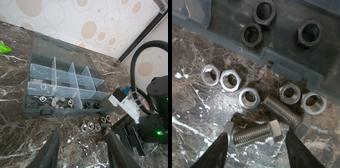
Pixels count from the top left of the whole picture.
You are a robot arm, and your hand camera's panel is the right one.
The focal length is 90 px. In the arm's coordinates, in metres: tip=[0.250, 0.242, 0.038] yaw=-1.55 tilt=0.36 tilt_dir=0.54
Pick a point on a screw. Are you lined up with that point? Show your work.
Screw: pixel (250, 134)
Going straight down, the gripper lands at: (257, 133)
Offset right in the image ~ -0.007 m
Offset up in the image ~ -0.001 m
Image right, in the arm's axes = (cos(yaw), sin(yaw)) = (cos(-1.55), sin(-1.55)) = (0.021, -1.000)
Image up, in the arm's axes = (-sin(yaw), cos(yaw)) = (1.000, 0.021)
Move = offset right * image right + offset up * image up = -0.007 * (0.021, -1.000) + (-0.001) * (1.000, 0.021) = (-0.001, 0.007) m
New position = tip + move = (0.250, 0.242) + (-0.001, 0.007) = (0.249, 0.249) m
Distance to move = sqrt((-0.001)**2 + 0.007**2) = 0.007 m
Lined up (within 0.02 m)? 0.007 < 0.02, so yes
